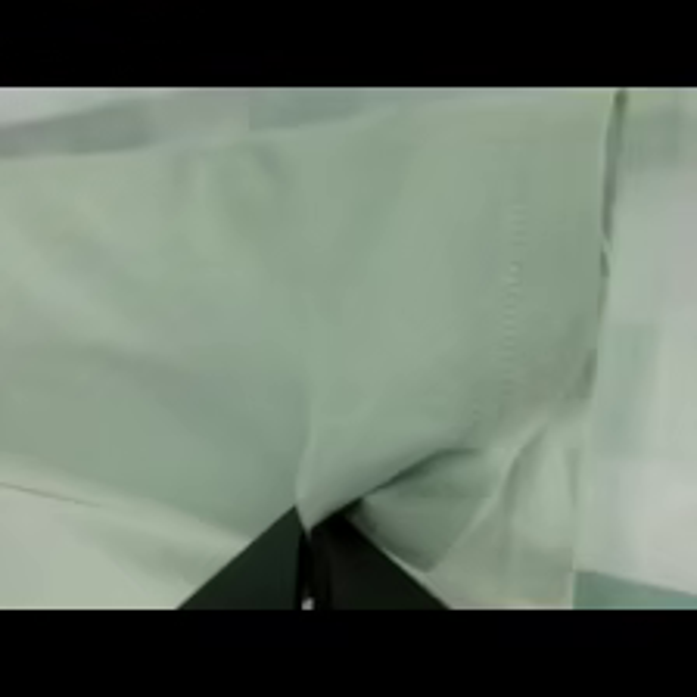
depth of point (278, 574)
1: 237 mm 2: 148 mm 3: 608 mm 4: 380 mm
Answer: 2: 148 mm
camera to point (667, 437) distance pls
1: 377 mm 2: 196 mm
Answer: 2: 196 mm
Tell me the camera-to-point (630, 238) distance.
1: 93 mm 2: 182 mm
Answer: 2: 182 mm
